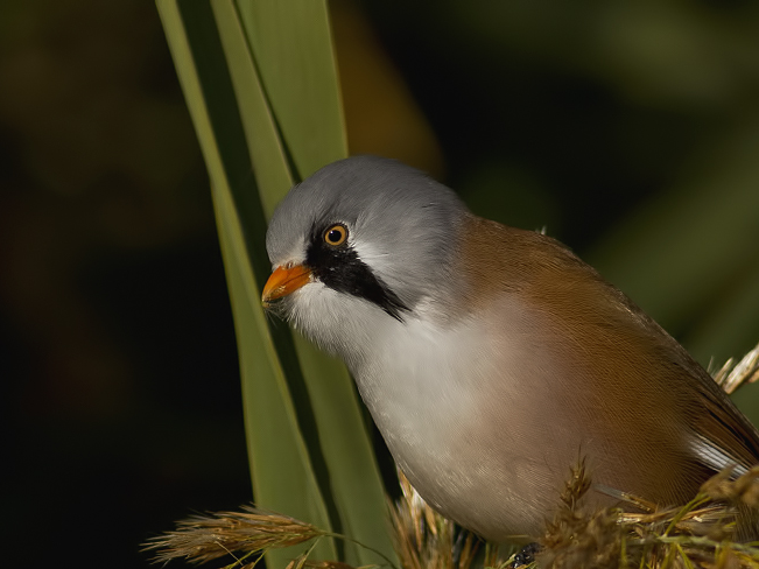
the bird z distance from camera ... 0.181 metres
